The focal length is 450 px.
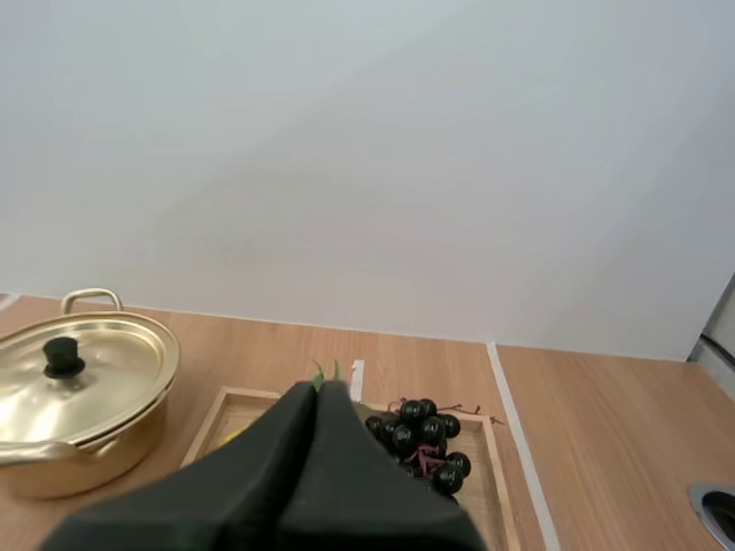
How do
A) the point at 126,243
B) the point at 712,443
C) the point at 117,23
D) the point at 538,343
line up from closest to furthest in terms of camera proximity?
the point at 117,23, the point at 712,443, the point at 126,243, the point at 538,343

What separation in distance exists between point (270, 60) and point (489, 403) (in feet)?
1.352

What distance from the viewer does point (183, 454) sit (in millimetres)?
390

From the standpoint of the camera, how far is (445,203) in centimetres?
48.4

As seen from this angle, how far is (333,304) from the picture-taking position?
22.05 inches

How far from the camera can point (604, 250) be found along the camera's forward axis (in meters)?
0.506

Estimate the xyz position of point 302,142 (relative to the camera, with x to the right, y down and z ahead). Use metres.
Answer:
(-0.069, -0.141, 0.456)

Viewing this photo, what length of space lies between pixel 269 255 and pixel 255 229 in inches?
1.42

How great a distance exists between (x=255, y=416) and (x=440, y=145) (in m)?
0.323

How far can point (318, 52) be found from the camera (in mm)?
410

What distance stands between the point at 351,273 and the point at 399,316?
0.084 metres

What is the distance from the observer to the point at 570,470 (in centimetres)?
41.2

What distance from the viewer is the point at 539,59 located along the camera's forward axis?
1.336 feet

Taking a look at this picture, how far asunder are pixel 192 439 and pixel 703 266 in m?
0.583

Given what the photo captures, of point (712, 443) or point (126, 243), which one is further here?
point (126, 243)

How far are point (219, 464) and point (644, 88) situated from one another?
49.6cm

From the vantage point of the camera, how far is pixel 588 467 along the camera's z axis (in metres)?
0.415

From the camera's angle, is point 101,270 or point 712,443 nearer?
point 712,443

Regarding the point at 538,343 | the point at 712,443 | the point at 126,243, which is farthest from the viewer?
the point at 538,343

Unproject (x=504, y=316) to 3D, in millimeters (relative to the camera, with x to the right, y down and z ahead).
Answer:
(168, 45, 557)

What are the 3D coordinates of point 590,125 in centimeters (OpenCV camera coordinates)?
(21.8, -15.3, 43.7)

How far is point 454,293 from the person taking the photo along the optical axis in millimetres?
543

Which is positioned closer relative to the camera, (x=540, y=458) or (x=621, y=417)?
(x=540, y=458)
